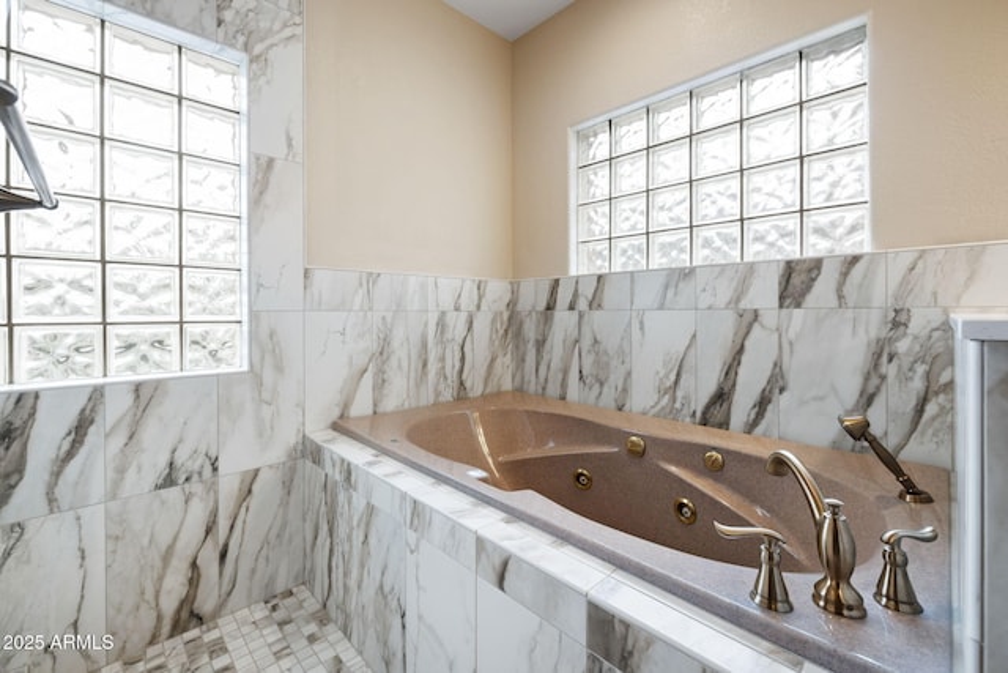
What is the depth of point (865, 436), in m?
1.20
